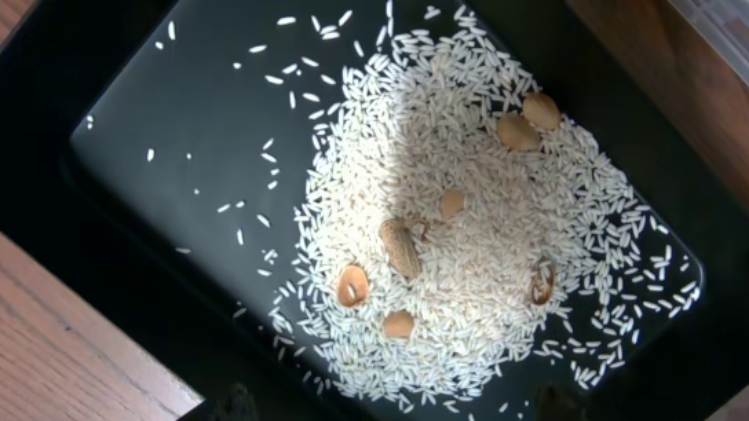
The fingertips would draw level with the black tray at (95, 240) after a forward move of 9 cm.
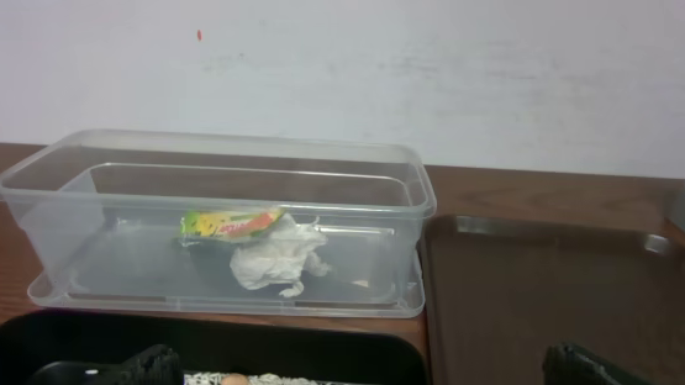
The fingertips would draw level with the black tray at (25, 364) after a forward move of 12 cm.
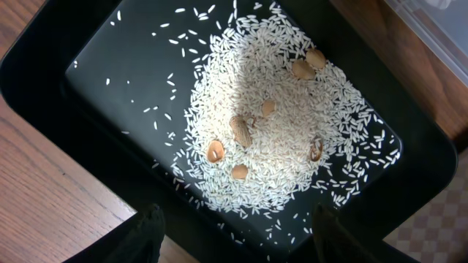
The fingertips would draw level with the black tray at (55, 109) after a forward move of 9 cm.
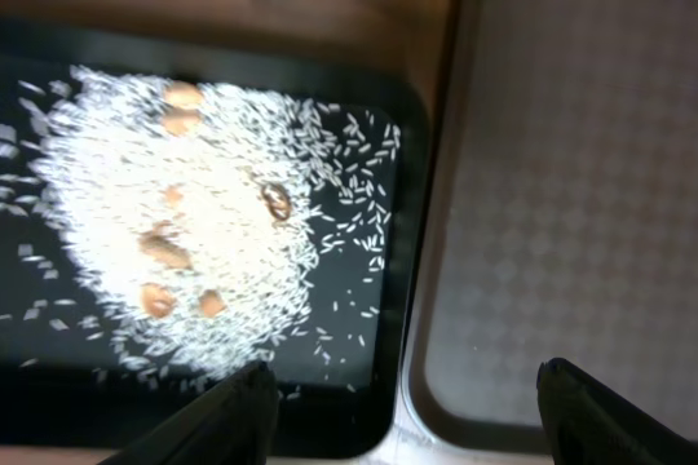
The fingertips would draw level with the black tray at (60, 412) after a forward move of 7 cm.
